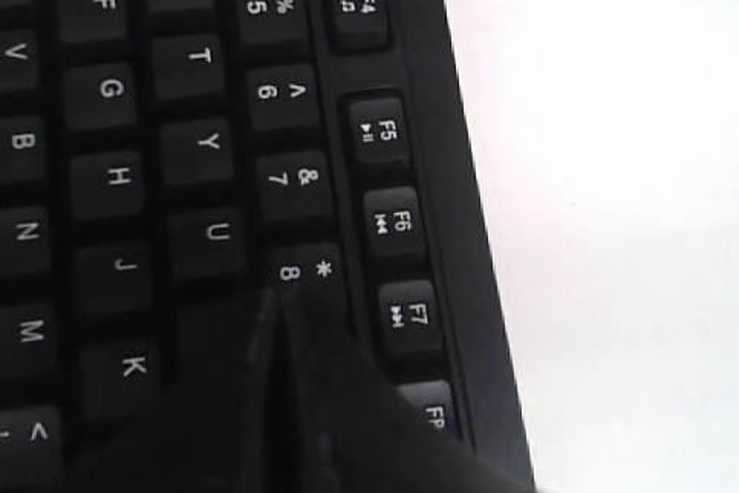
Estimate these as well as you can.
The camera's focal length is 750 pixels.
**From the hand camera, give the keyboard at (113, 81)'s vertical offset from the gripper centerline. Give it in millimeters. Tell me briefly.**
It's 36mm up.

**If I wanted my jaws lined up with the keyboard at (113, 81), how far would I slide sideways? Give it in millimeters. Tell me briefly.**
It's 33mm left.

**What distance separates the keyboard at (113, 81) from the camera? Give it in millimeters. Tell me briefly.**
Its depth is about 157mm.

